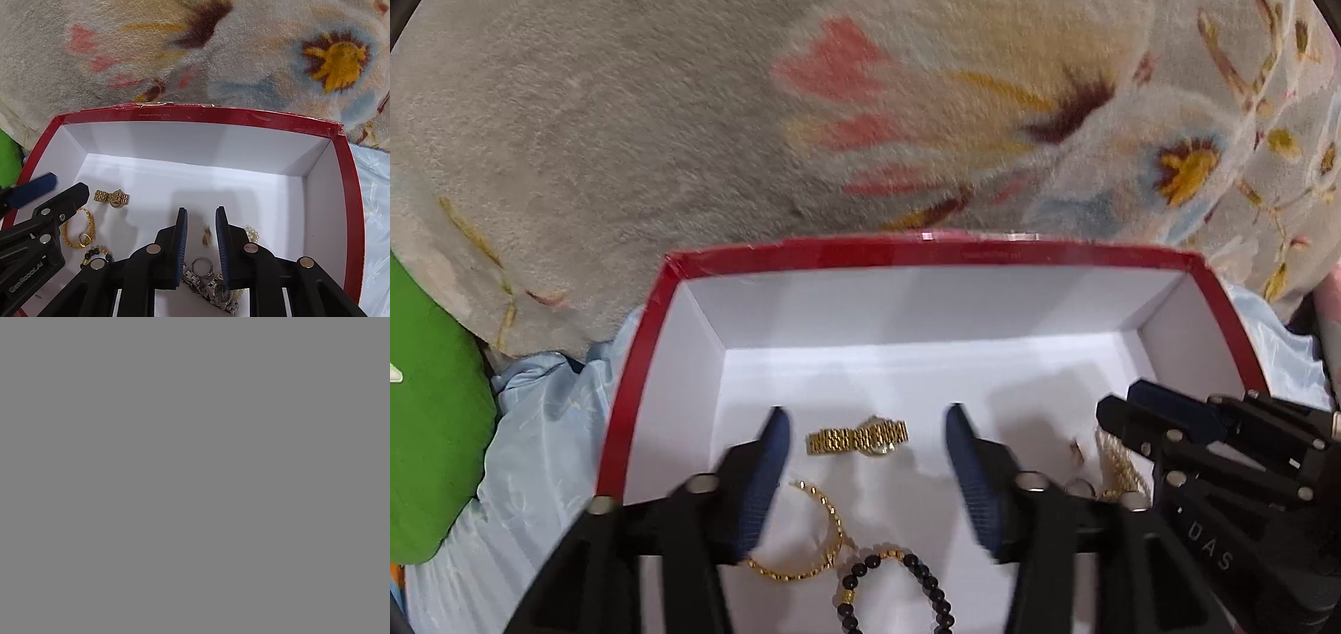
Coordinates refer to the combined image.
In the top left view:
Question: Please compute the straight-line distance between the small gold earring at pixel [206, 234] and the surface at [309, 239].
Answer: That's roughly 10.4cm.

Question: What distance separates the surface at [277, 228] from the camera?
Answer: Roughly 16.2cm from the viewpoint.

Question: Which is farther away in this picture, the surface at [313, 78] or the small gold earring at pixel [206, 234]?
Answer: I think the small gold earring at pixel [206, 234].

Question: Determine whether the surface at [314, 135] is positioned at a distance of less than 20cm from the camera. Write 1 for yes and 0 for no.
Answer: 1

